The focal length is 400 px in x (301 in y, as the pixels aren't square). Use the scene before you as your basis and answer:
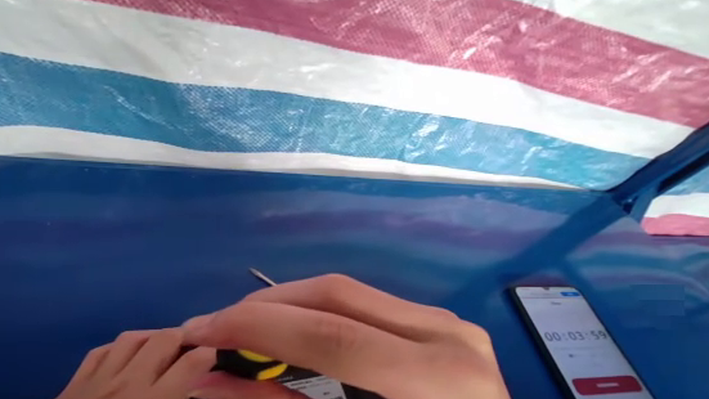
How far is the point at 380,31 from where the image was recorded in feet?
1.196

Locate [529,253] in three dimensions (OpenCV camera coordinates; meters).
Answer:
(0.275, 0.116, 0.656)

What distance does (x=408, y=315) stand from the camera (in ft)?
0.370

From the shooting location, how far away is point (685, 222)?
0.768 meters

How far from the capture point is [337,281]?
0.115 meters

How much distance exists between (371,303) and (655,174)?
57.0cm

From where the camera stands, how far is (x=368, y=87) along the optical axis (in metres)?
0.412

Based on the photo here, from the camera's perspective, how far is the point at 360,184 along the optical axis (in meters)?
0.511

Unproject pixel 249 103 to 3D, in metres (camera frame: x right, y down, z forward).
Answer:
(-0.095, -0.109, 0.376)

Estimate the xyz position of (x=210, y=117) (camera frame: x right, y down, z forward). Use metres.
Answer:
(-0.127, -0.092, 0.365)

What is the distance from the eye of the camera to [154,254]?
476 mm

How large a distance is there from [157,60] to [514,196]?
1.604 ft

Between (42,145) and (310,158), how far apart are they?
0.242 m

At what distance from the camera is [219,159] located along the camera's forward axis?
39.7cm

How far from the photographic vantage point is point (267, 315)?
93mm
